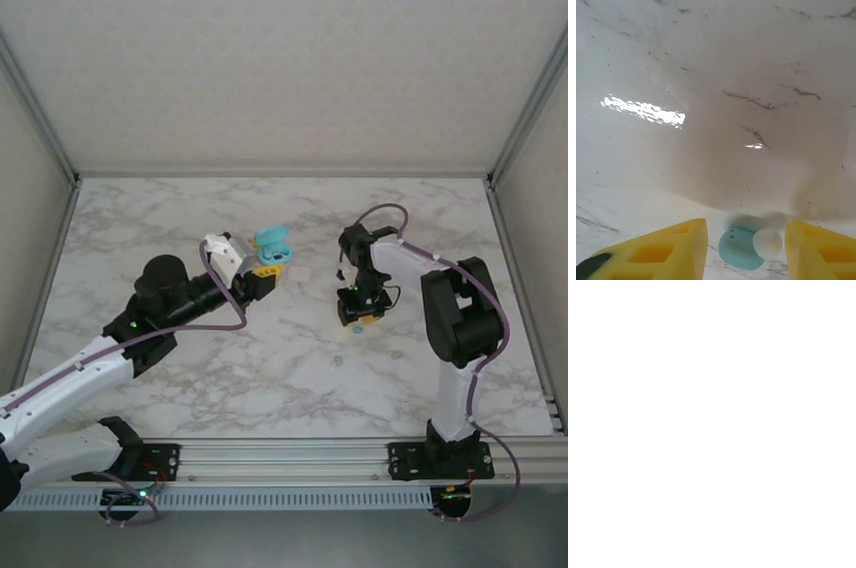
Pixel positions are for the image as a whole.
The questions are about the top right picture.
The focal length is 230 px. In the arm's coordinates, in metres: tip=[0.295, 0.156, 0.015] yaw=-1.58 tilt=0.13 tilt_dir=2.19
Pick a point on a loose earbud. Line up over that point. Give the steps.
Loose earbud: pixel (736, 250)
Where the gripper would land: (748, 214)
Offset right in the picture: about -0.003 m
Offset up in the picture: about -0.009 m
Picture right, in the arm's axes = (cos(yaw), sin(yaw)) = (cos(-1.58), sin(-1.58)) = (-0.009, -1.000)
Picture up, in the arm's axes = (-sin(yaw), cos(yaw)) = (1.000, -0.009)
Move = offset right * picture right + offset up * picture up = -0.003 * (-0.009, -1.000) + (-0.009) * (1.000, -0.009) = (-0.009, 0.003) m
New position = tip + move = (0.295, 0.156) + (-0.009, 0.003) = (0.286, 0.159) m
Length of the move = sqrt((-0.009)^2 + 0.003^2) = 0.009 m
Lined up before the move (within 0.02 m)? 0.009 < 0.02, so yes
